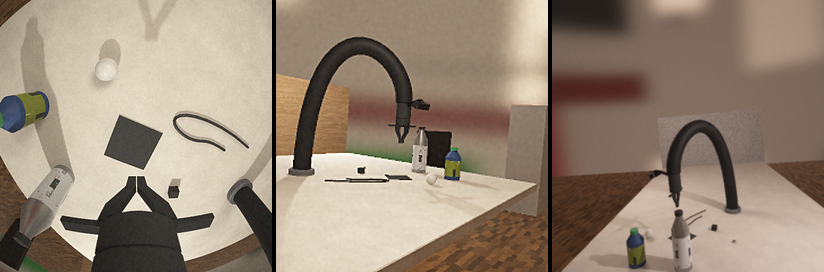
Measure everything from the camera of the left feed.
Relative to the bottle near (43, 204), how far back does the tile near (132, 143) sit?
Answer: 3.5 in
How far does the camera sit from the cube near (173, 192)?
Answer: 12.0 in
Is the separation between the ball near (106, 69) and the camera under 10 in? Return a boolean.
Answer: True
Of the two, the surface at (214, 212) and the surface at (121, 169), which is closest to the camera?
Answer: The surface at (121, 169)
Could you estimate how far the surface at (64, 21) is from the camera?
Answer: 7.9 in
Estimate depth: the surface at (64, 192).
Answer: 10.4 in
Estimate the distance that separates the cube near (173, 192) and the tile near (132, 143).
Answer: 5.9 in
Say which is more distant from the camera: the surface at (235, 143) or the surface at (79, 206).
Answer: The surface at (79, 206)
